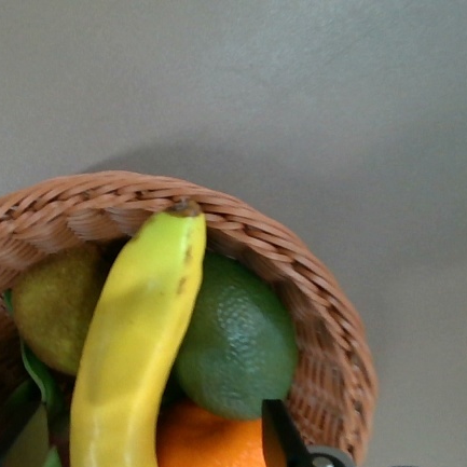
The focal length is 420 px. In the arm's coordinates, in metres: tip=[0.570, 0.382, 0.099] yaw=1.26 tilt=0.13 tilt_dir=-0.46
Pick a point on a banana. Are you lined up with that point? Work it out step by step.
Banana: at (131, 367)
Where the gripper would land: (155, 399)
Gap right in the image ~ -0.010 m
Gap up in the image ~ 0.017 m
Image right, in the arm's axes = (cos(yaw), sin(yaw)) = (cos(1.26), sin(1.26)) = (0.306, 0.952)
Image up, in the arm's axes = (-sin(yaw), cos(yaw)) = (-0.952, 0.306)
Move = gap right * image right + gap up * image up = -0.010 * (0.306, 0.952) + 0.017 * (-0.952, 0.306) = (-0.019, -0.004) m
New position = tip + move = (0.570, 0.382) + (-0.019, -0.004) = (0.551, 0.378) m
Distance to move = sqrt((-0.019)**2 + (-0.004)**2) = 0.019 m
Lined up (within 0.02 m)? 0.019 < 0.02, so yes
